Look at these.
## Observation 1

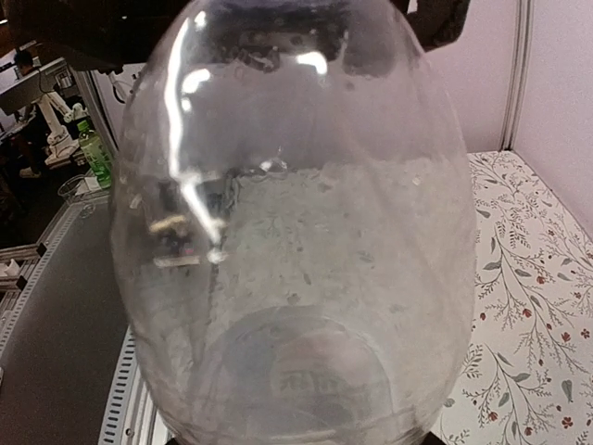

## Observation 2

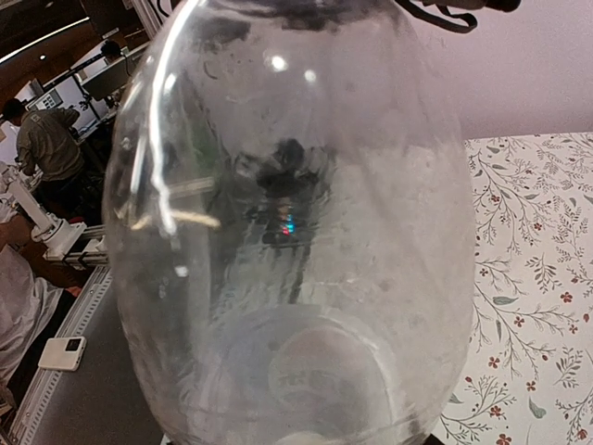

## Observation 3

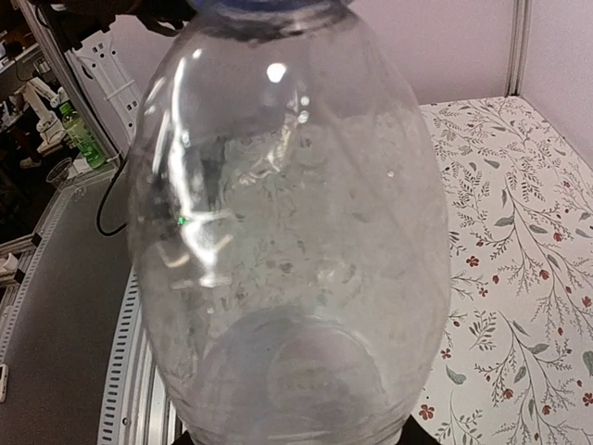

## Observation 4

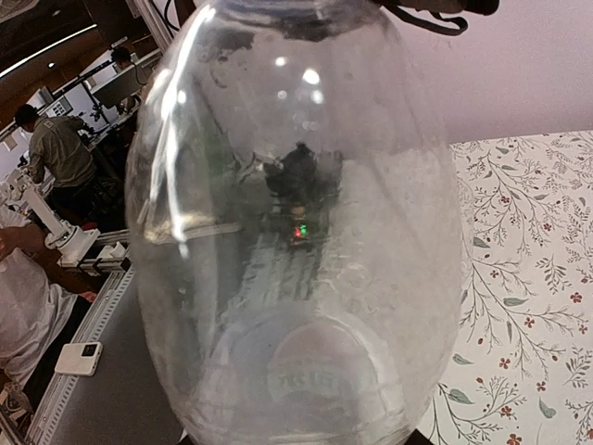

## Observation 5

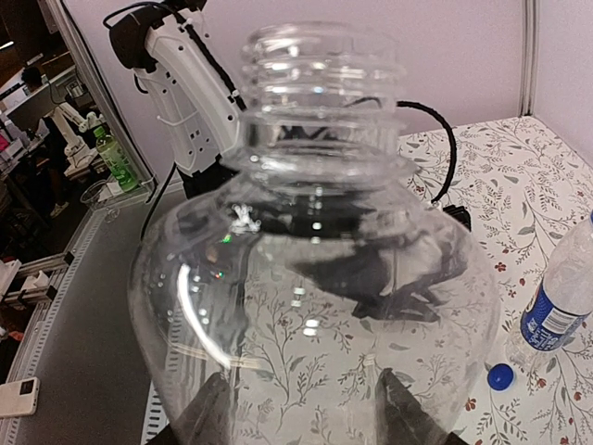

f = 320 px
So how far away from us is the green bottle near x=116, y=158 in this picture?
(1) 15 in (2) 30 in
2
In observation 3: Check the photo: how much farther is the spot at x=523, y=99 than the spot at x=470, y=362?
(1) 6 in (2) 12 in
2
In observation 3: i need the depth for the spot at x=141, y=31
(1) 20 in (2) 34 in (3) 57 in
1
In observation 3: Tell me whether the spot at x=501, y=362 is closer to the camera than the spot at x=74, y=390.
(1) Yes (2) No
1
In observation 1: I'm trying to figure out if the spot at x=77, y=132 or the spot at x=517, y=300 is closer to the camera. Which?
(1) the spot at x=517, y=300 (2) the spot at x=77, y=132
1
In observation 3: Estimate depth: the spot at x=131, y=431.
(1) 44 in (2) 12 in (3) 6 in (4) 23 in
2
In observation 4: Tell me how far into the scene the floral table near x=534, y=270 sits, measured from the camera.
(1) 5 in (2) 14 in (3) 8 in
2
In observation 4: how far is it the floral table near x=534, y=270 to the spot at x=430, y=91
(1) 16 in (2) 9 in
1
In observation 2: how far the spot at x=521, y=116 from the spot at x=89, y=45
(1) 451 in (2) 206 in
2
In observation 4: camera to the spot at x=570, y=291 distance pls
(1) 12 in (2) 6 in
1
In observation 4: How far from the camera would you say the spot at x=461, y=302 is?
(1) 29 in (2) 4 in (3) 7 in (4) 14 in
4
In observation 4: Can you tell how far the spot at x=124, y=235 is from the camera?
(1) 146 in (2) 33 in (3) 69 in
2
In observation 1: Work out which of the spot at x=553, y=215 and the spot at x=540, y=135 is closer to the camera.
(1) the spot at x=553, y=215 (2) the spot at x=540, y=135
1
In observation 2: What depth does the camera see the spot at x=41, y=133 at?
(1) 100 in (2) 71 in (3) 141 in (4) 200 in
2
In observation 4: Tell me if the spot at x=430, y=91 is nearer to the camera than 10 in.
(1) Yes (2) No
2
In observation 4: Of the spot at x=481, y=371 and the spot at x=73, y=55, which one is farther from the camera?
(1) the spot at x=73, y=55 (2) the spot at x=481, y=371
1
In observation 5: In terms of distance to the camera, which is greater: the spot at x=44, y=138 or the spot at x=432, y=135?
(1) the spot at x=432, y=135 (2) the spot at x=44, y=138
2
